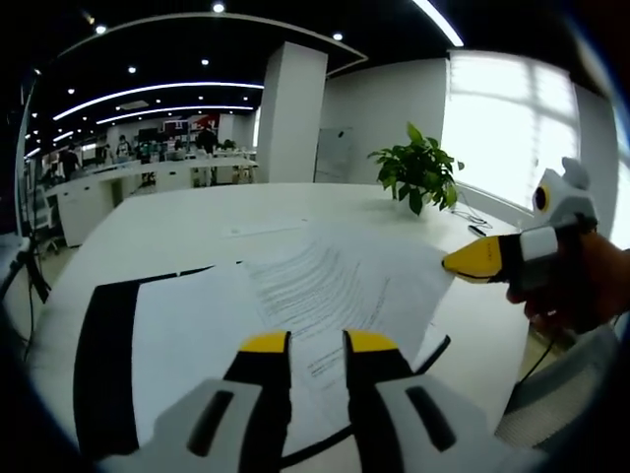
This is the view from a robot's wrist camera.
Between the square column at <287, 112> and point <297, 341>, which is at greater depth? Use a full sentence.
In this photo, of the square column at <287, 112> and point <297, 341>, the more distant one is the square column at <287, 112>.
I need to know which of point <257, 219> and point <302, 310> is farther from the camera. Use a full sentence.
Checking point <257, 219> against point <302, 310>, the farther from the camera turns out to be point <257, 219>.
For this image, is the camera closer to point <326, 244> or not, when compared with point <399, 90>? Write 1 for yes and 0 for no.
1
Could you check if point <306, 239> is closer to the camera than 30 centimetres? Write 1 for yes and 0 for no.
0
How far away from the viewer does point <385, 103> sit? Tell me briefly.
The camera depth at point <385, 103> is 249.0 centimetres.
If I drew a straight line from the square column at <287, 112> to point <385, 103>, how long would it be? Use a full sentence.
A string stretched from the square column at <287, 112> to point <385, 103> would measure 143.2 centimetres.
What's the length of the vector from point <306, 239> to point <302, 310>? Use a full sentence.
In the real scene, point <306, 239> and point <302, 310> are separated by 23.6 centimetres, point to point.
